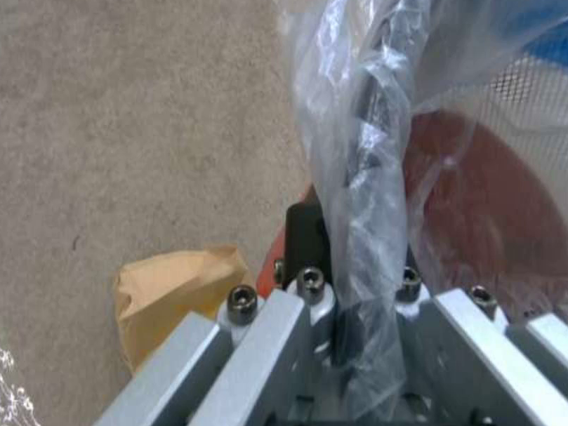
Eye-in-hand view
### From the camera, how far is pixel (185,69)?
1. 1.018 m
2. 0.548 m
2.

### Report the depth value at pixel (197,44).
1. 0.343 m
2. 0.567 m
2.

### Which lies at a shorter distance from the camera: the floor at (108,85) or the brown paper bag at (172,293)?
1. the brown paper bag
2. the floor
1.

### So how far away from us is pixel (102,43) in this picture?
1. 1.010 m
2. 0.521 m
2.

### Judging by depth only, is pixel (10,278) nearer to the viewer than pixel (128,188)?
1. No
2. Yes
2.

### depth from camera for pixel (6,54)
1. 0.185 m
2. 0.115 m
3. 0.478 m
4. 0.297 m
3.

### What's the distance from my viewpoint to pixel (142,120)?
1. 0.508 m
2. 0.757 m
1.

